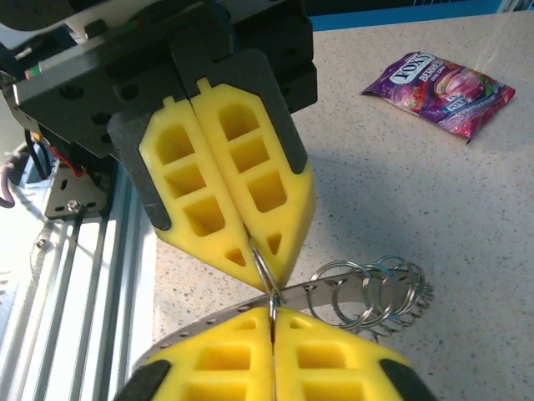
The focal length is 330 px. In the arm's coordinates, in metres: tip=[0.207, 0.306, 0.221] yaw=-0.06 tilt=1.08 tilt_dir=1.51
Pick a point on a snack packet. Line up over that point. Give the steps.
Snack packet: pixel (445, 92)
Going straight down, the gripper lands at: (272, 397)
Error right in the picture ≈ 0.232 m
Error up in the picture ≈ 0.342 m
Picture right, in the arm's axes = (cos(yaw), sin(yaw)) = (cos(-0.06), sin(-0.06)) = (0.998, -0.060)
Picture up, in the arm's axes = (-sin(yaw), cos(yaw)) = (0.060, 0.998)
Move = error right × picture right + error up × picture up = 0.232 × (0.998, -0.060) + 0.342 × (0.060, 0.998) = (0.252, 0.327) m
Target = tip + move = (0.207, 0.306) + (0.252, 0.327) = (0.459, 0.633) m
Length of the move = √(0.252² + 0.327²) = 0.413 m
Lined up before the move (within 0.02 m)? 0.413 ≥ 0.02, so no
